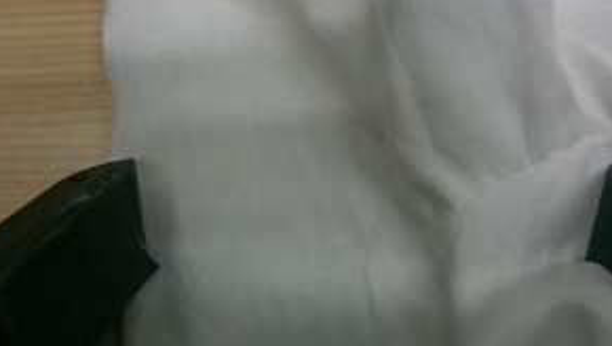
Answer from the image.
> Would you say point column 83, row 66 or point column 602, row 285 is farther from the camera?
Point column 83, row 66.
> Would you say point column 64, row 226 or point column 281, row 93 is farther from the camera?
Point column 281, row 93.
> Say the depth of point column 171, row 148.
9.7 centimeters.
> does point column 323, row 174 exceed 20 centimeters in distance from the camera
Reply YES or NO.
NO.
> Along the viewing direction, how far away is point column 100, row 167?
8.6 centimeters.
